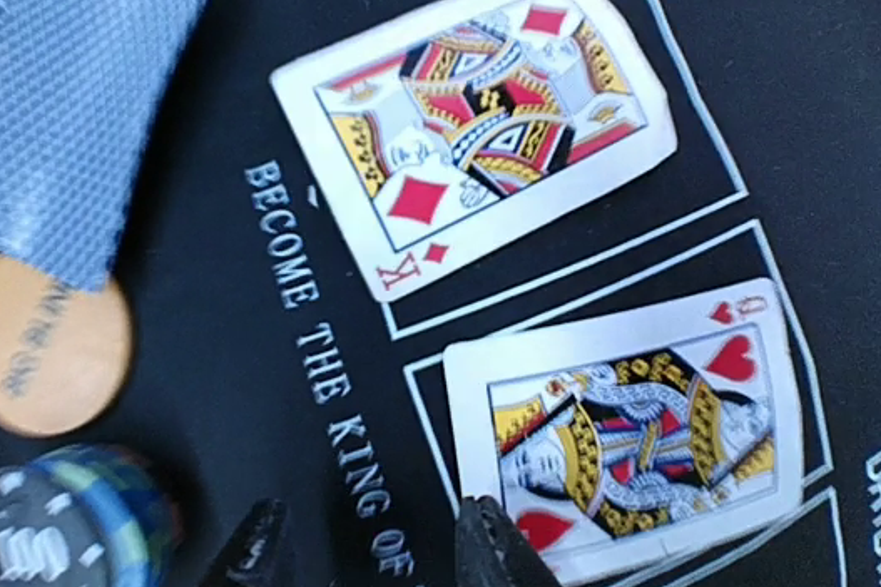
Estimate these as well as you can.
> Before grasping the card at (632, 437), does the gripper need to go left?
No
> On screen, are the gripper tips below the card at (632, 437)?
Yes
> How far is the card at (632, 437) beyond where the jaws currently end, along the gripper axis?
About 2.0 centimetres
